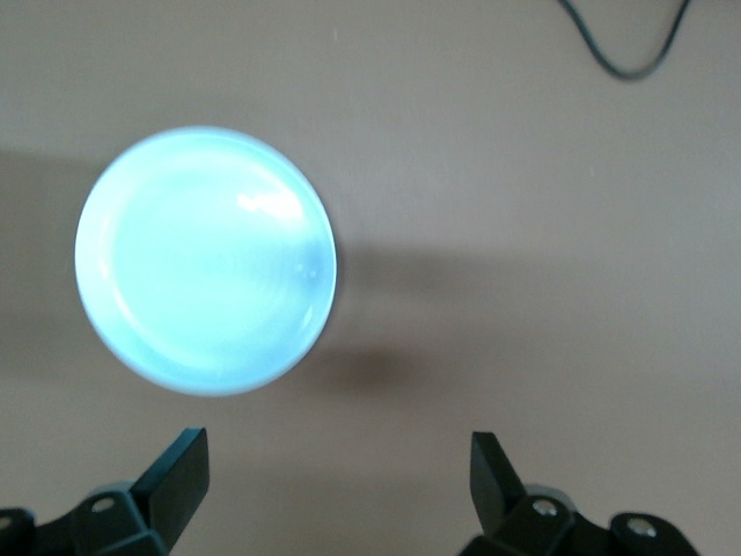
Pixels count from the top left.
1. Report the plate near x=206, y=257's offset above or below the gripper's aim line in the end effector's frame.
56 millimeters up
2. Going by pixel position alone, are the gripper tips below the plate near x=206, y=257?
yes
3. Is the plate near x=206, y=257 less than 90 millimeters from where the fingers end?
no
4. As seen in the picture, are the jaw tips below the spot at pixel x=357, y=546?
no
